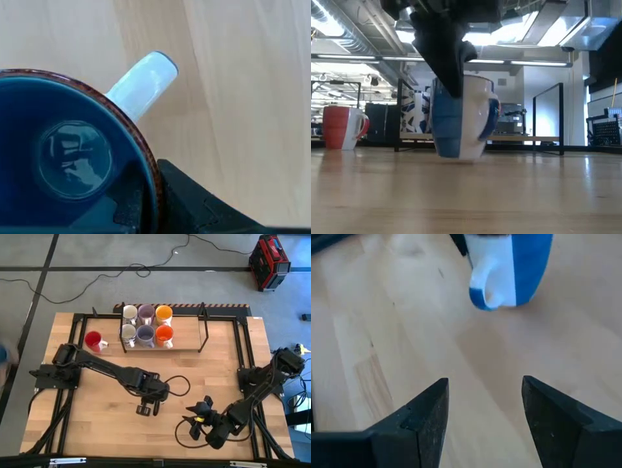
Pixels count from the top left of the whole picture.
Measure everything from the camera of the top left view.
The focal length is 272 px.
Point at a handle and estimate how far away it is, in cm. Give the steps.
Location: (140, 82)
Edges: (129, 70), (158, 97)
Span in the image = sqrt((158 - 129)^2 + (97 - 70)^2) = 40 px
Physical span ≈ 1.6 cm
Depth = focal length * physical span / span in the image = 272 * 1.6 / 40 = 10.9 cm
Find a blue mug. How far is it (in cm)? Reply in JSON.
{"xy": [20, 171], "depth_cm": 14.4}
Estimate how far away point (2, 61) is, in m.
0.192
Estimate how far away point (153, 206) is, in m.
0.082
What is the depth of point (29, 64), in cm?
19.2
